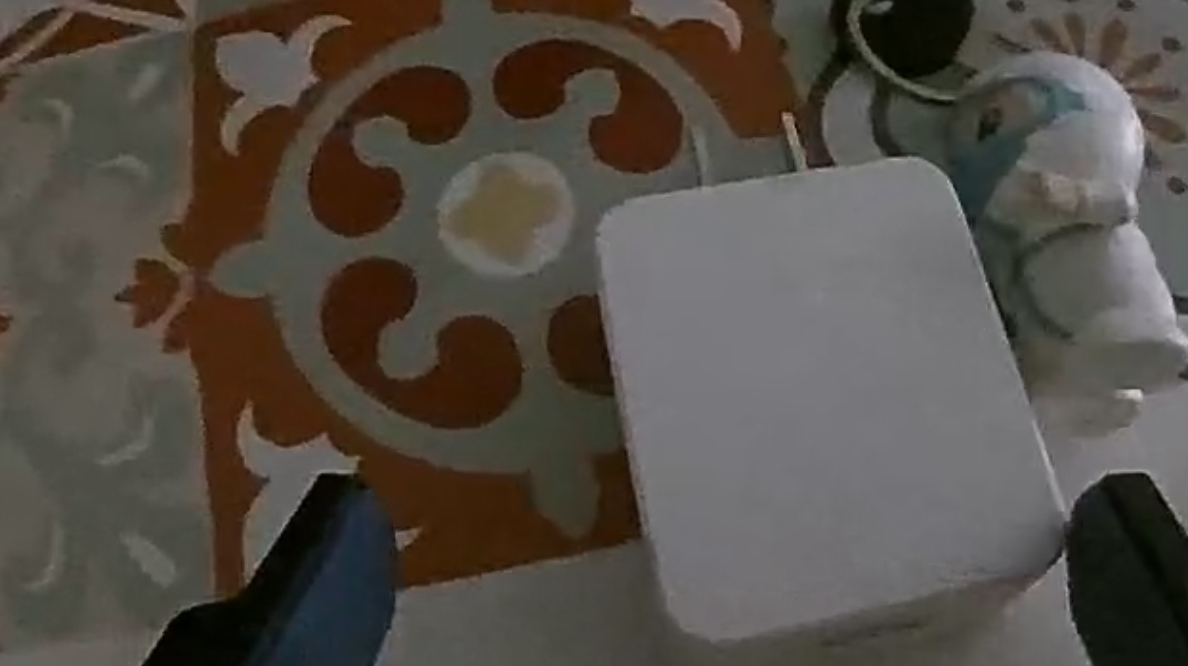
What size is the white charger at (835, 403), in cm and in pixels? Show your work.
Physical size ≈ 4.3 cm
Edges: (630, 448), (1014, 365)
Apparent size = √((1014 - 630)² + (448 - 365)²) = 393 px
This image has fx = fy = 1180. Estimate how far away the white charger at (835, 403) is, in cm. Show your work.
Distance from the camera = focal length · physical size / apparent size = 1180 · 4.3 / 393 = 12.9 cm
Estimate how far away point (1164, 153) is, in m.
0.172
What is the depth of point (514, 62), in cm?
17.7
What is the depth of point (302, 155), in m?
0.166
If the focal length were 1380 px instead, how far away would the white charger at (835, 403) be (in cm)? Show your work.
Distance from the camera = focal length · physical size / apparent size = 1380 · 4.3 / 393 = 15.1 cm
